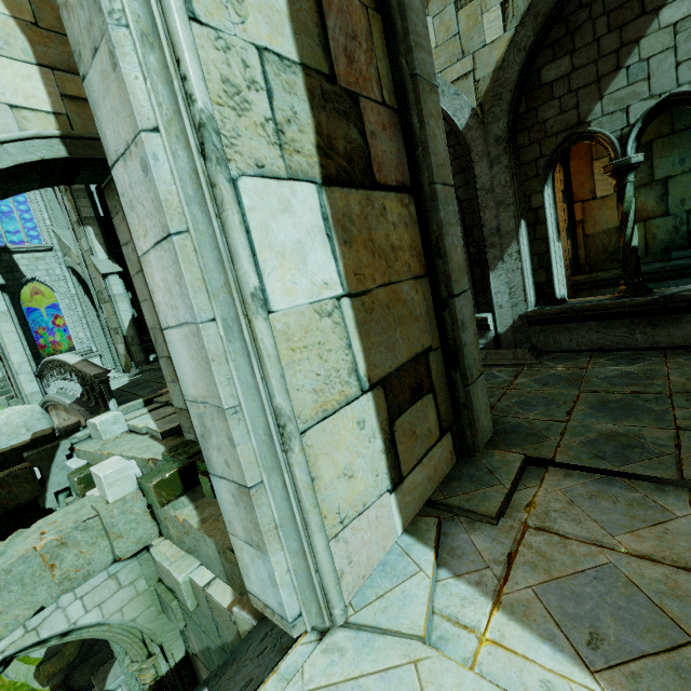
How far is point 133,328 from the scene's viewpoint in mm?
17062

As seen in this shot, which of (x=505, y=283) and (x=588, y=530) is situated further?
(x=505, y=283)

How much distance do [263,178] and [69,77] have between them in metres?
5.11

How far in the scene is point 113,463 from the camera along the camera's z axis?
189 inches

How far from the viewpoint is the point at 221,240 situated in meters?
1.60

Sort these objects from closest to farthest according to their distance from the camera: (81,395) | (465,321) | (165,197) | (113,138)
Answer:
(165,197)
(113,138)
(465,321)
(81,395)

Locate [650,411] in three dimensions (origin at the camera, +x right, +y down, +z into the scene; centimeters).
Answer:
(297, 65, 336)

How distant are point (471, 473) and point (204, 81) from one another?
325cm

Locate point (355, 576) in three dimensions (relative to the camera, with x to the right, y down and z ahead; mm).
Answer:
(64, 1431, 2145)

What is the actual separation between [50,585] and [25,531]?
847 millimetres

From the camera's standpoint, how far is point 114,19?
1.42 m

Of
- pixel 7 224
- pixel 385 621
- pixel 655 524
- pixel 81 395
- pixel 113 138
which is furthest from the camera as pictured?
pixel 7 224

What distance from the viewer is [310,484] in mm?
1840

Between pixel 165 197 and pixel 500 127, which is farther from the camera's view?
pixel 500 127

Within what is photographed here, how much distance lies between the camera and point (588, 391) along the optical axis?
13.4 feet

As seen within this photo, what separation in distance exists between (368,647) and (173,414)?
6.90 metres

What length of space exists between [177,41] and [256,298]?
1.10 meters

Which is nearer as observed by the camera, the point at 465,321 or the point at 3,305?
the point at 465,321

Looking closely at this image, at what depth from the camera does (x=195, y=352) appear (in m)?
1.73

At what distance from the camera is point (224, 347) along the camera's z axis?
167 cm

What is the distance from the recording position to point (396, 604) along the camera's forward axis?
2.01 m

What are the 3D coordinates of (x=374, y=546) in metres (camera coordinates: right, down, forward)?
(0.19, 1.34, 2.29)

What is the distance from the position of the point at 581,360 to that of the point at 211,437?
5.20 metres
